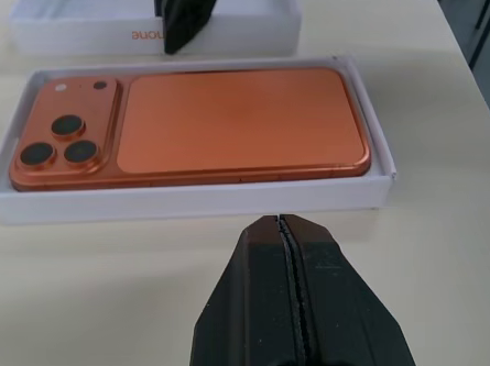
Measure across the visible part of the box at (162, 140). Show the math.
Physical span ≈ 18.0 cm
Edge pixels: (0, 147), (381, 131)
Span in the image = sqrt((381 - 0)^2 + (147 - 131)^2) = 381 px
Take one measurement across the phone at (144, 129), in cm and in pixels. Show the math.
Physical span ≈ 15.5 cm
Edge pixels: (21, 135), (361, 121)
Span in the image = sqrt((361 - 21)^2 + (135 - 121)^2) = 340 px
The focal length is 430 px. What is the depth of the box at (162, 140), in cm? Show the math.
Distance from the camera = focal length * physical span / span in the image = 430 * 18.0 / 381 = 20.3 cm
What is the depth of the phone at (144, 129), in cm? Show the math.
Distance from the camera = focal length * physical span / span in the image = 430 * 15.5 / 340 = 19.6 cm
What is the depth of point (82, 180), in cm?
18.1
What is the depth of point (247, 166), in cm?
18.2
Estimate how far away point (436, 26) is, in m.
0.298
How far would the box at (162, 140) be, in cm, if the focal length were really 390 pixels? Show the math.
Distance from the camera = focal length * physical span / span in the image = 390 * 18.0 / 381 = 18.4 cm
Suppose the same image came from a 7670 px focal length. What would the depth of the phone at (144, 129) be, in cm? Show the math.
Distance from the camera = focal length * physical span / span in the image = 7670 * 15.5 / 340 = 349.7 cm
